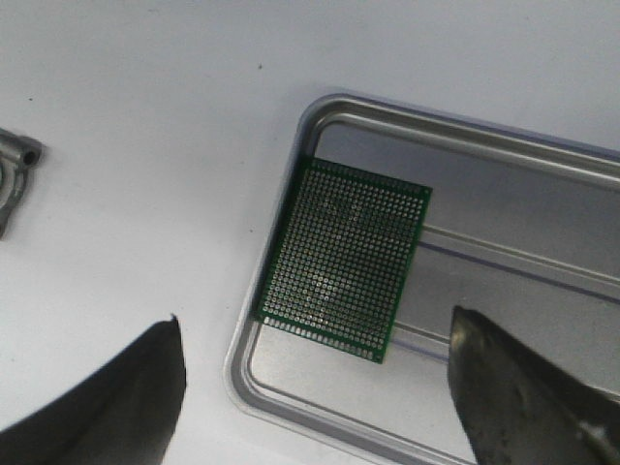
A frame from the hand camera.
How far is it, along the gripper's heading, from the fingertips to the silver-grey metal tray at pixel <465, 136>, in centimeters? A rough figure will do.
~12 cm.
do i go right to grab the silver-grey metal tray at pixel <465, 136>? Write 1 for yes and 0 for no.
1
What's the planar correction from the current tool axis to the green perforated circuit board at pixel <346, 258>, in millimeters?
14 mm to the right and 21 mm down.
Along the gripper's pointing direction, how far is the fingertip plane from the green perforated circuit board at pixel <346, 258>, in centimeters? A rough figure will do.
~10 cm.
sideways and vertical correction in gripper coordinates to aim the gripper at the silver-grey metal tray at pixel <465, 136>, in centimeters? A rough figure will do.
7 cm to the right and 3 cm up.
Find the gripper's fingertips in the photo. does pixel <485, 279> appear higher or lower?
Higher.
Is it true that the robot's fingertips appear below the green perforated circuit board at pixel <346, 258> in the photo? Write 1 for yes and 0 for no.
1.
